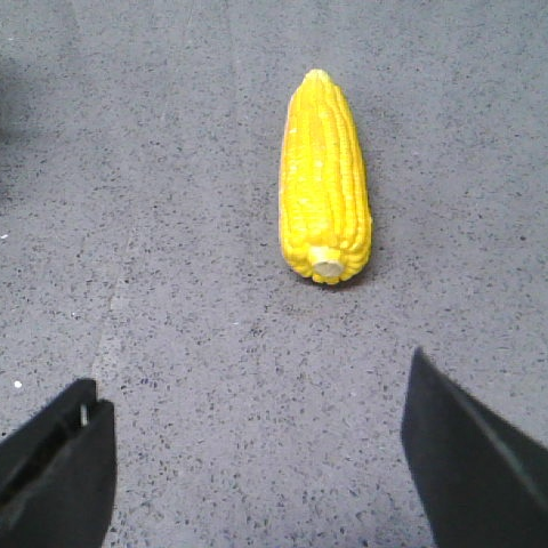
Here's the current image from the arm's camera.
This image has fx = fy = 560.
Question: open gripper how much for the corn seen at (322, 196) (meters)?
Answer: 0.048 m.

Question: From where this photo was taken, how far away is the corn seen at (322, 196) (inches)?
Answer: 11.8 in.

